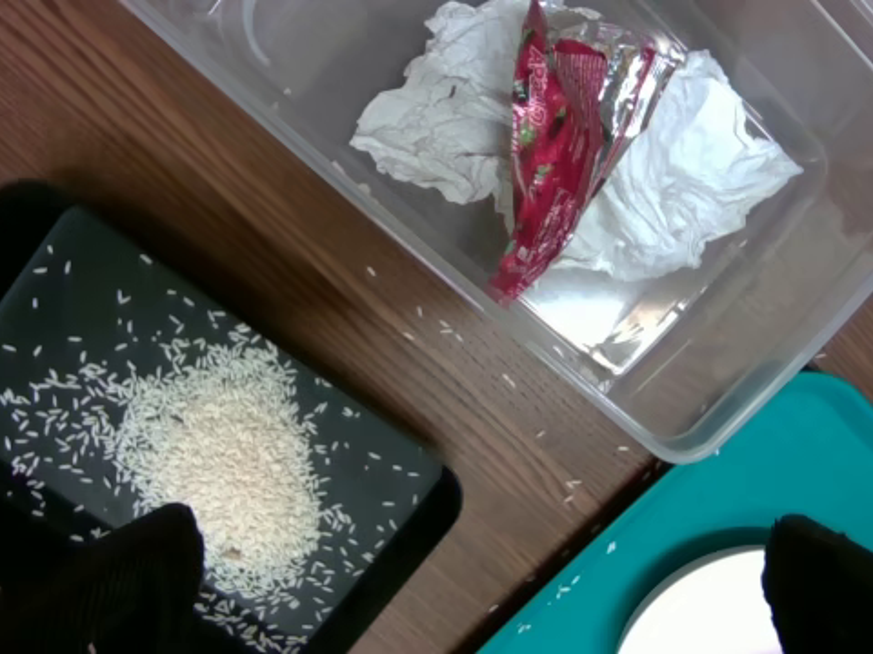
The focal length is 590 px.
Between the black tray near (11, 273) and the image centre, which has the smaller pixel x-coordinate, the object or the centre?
The object
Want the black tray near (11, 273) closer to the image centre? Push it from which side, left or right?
Left
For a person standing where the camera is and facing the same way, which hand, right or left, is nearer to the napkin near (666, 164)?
Right
